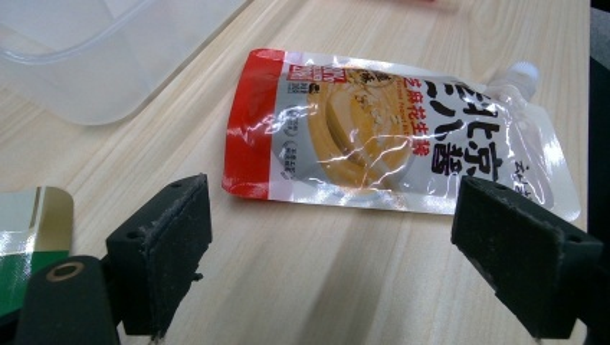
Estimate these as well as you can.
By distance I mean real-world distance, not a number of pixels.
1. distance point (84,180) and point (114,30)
6.8 cm
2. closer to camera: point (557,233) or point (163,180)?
point (557,233)
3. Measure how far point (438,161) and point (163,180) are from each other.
12.5 cm
